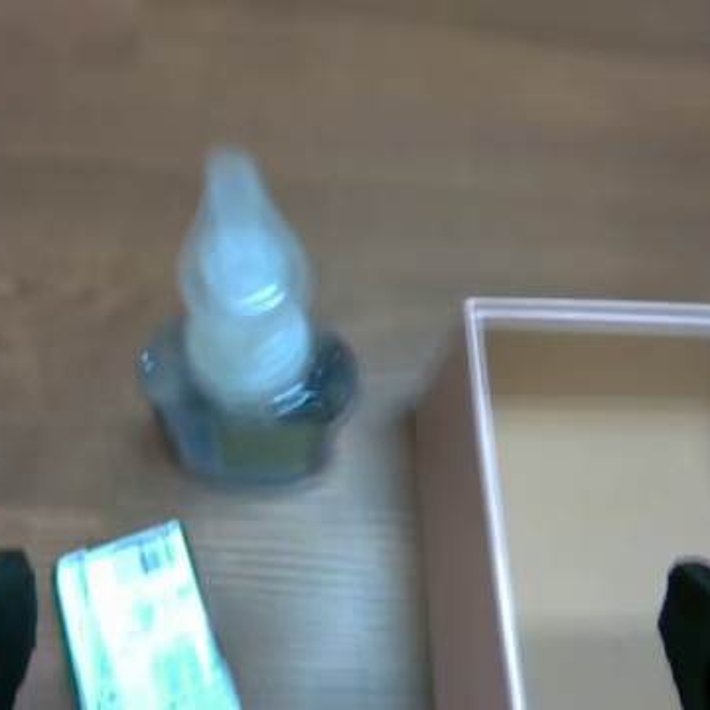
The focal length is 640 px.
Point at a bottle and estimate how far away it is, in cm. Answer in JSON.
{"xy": [245, 371], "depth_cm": 20.5}
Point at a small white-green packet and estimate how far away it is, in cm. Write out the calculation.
Location: (144, 657)
Opposite edges: (70, 657), (205, 614)
Size in the image = sqrt((205 - 70)^2 + (657 - 614)^2) = 142 px
Physical size ≈ 5.3 cm
Distance from the camera = focal length * physical size / size in the image = 640 * 5.3 / 142 = 23.9 cm
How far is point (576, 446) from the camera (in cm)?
34.3
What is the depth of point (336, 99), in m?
0.429
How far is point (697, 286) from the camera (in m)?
0.401
